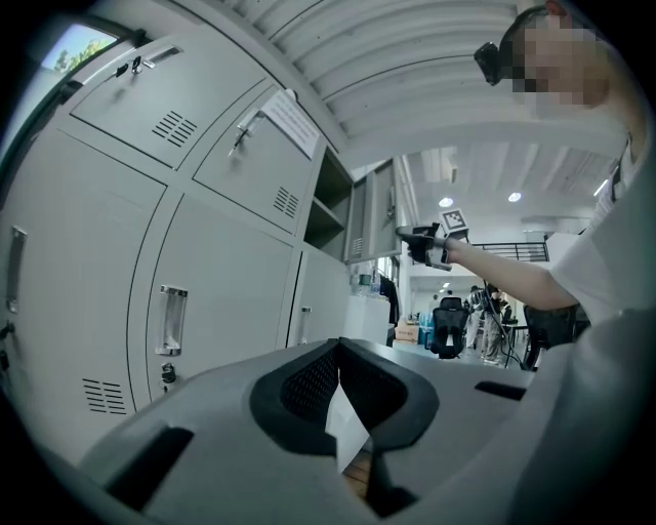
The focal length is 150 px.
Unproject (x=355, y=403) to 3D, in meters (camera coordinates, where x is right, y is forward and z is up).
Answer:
(0.016, 0.080, -0.092)

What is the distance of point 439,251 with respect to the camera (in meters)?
0.36

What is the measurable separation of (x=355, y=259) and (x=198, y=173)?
20.76 inches

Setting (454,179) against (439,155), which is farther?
(454,179)

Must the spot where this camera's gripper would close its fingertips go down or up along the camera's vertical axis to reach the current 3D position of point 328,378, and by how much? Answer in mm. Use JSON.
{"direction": "down", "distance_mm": 23}

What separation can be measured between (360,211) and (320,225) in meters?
0.20

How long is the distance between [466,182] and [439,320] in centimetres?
449.1

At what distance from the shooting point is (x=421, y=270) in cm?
537.6

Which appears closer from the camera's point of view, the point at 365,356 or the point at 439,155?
the point at 365,356

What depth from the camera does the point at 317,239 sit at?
790mm

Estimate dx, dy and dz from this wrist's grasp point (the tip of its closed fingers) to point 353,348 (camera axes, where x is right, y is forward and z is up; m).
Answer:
(0.007, -0.017, -0.002)

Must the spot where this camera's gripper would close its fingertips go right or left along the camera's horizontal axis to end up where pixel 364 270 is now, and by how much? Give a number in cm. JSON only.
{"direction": "right", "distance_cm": 17.4}

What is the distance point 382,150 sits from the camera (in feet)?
4.14

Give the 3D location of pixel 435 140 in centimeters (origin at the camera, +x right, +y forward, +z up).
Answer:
(91.9, 100.1, 107.8)

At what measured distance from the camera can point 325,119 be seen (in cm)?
109.5

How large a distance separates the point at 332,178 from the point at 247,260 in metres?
0.60

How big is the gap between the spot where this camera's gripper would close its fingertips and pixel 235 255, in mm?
254

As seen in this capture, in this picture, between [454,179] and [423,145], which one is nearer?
[423,145]

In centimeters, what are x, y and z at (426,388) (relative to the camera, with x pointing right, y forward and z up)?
(4.0, 4.8, -5.2)

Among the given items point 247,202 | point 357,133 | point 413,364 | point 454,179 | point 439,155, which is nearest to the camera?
point 413,364

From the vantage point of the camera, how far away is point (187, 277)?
19.4cm

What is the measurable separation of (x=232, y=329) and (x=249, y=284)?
0.09m

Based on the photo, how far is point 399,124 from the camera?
1101mm

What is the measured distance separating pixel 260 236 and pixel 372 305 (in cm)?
57.2

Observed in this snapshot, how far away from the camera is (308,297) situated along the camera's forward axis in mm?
425

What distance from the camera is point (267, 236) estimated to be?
0.33m

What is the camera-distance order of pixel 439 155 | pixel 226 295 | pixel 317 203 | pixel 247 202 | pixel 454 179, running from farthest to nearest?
pixel 454 179
pixel 439 155
pixel 317 203
pixel 247 202
pixel 226 295
